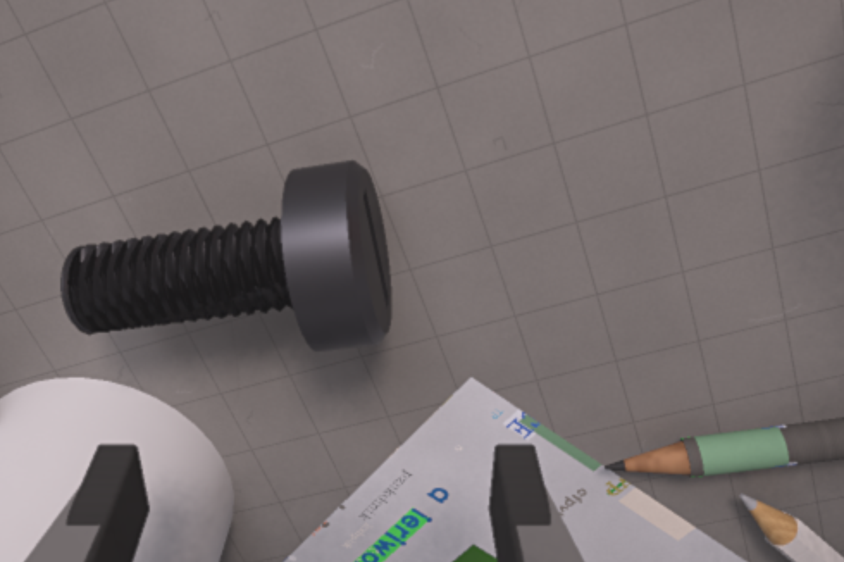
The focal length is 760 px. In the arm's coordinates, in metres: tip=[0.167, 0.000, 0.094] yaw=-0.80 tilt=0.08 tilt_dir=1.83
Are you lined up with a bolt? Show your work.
Bolt: pixel (252, 268)
Going straight down, the gripper lands at: (351, 303)
Gap right in the image ≈ -0.017 m
Gap up in the image ≈ 0.023 m
Image right, in the arm's axes = (cos(yaw), sin(yaw)) = (cos(-0.80), sin(-0.80)) = (0.697, -0.717)
Image up, in the arm's axes = (-sin(yaw), cos(yaw)) = (0.717, 0.697)
Move = gap right × image right + gap up × image up = -0.017 × (0.697, -0.717) + 0.023 × (0.717, 0.697) = (0.005, 0.028) m
New position = tip + move = (0.167, 0.000) + (0.005, 0.028) = (0.172, 0.028) m
Length of the move = √(0.005² + 0.028²) = 0.028 m
Lined up (within 0.02 m)? 0.028 ≥ 0.02, so no
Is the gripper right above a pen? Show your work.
Pen: pixel (786, 445)
Going straight down, the gripper lands at: (351, 303)
Gap right in the image ≈ 0.105 m
Gap up in the image ≈ -0.030 m
Image right, in the arm's axes = (cos(yaw), sin(yaw)) = (cos(-0.80), sin(-0.80)) = (0.697, -0.717)
Image up, in the arm's axes = (-sin(yaw), cos(yaw)) = (0.717, 0.697)
Move = gap right × image right + gap up × image up = 0.105 × (0.697, -0.717) + (-0.030) × (0.717, 0.697) = (0.052, -0.096) m
New position = tip + move = (0.167, 0.000) + (0.052, -0.096) = (0.219, -0.096) m
Length of the move = √(0.052² + (-0.096)²) = 0.109 m
Lined up (within 0.02 m)? 0.109 ≥ 0.02, so no
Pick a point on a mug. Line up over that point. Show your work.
Mug: pixel (21, 499)
Going straight down, the gripper lands at: (351, 303)
Gap right in the image ≈ -0.066 m
Gap up in the image ≈ -0.026 m
Image right, in the arm's axes = (cos(yaw), sin(yaw)) = (cos(-0.80), sin(-0.80)) = (0.697, -0.717)
Image up, in the arm's axes = (-sin(yaw), cos(yaw)) = (0.717, 0.697)
Move = gap right × image right + gap up × image up = -0.066 × (0.697, -0.717) + (-0.026) × (0.717, 0.697) = (-0.065, 0.029) m
New position = tip + move = (0.167, 0.000) + (-0.065, 0.029) = (0.102, 0.029) m
Length of the move = √((-0.065)² + 0.029²) = 0.071 m
Lined up to begin with (within 0.02 m)? 0.071 ≥ 0.02, so no
